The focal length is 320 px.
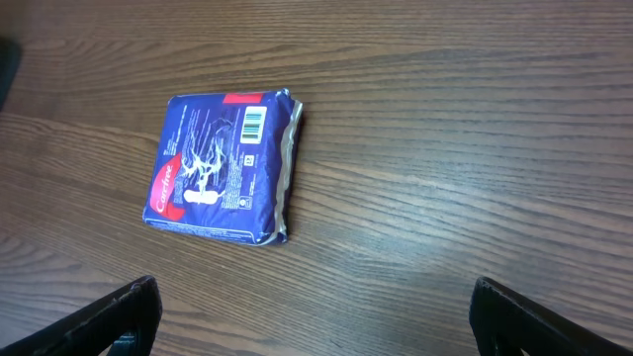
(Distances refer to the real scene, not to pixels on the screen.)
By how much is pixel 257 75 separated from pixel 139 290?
29.6cm

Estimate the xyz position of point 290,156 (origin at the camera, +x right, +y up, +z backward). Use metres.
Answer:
(-0.020, 0.017, -0.281)

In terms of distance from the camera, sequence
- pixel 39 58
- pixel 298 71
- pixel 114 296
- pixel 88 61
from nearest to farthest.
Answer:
pixel 114 296 → pixel 298 71 → pixel 88 61 → pixel 39 58

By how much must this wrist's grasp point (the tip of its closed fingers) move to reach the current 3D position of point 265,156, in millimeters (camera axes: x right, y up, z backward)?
(-38, 50, -160)

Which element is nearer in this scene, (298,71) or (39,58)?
(298,71)

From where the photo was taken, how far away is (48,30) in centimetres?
49.0

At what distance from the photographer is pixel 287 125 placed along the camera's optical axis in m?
0.275

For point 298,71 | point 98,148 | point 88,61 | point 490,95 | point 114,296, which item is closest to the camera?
point 114,296

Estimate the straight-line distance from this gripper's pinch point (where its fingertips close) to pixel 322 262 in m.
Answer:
0.190

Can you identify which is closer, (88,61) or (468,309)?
(468,309)

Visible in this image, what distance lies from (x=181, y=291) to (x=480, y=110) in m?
0.324

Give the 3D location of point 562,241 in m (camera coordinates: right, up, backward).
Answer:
(0.180, -0.047, -0.229)

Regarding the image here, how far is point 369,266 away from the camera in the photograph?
26.8cm

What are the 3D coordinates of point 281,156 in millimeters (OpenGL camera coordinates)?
(-27, 16, -270)

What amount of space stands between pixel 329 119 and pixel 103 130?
29.8 centimetres

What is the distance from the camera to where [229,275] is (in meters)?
0.306

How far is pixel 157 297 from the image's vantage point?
3.76 inches

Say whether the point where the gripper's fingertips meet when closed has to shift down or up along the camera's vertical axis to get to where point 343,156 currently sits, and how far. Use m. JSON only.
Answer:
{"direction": "up", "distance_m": 0.053}

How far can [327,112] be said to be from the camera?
12.20 inches

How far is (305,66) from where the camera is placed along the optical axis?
1.080 feet

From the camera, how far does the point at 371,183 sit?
0.282 m

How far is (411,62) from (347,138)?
91mm

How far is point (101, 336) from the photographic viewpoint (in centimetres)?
7.0

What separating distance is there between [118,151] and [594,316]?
1.567ft

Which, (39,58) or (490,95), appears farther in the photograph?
(39,58)

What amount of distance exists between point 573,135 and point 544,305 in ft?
0.418

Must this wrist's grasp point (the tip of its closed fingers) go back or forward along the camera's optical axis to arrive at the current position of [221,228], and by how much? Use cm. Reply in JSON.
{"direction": "forward", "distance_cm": 16.0}
